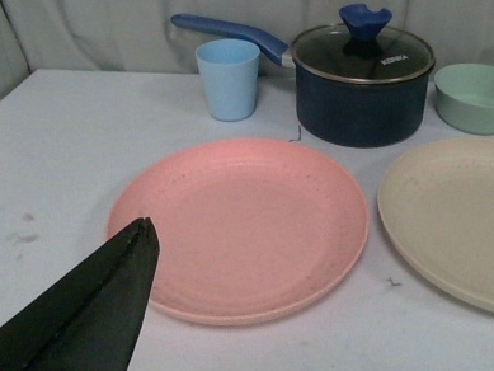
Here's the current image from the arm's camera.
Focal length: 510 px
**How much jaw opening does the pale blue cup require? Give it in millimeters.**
Best guess: 66 millimetres.

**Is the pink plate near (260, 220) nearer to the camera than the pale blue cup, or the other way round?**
Closer: the pink plate

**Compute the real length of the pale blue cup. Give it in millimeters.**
Around 100 millimetres long.

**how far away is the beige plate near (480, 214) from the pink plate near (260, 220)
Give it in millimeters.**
Approximately 208 millimetres.

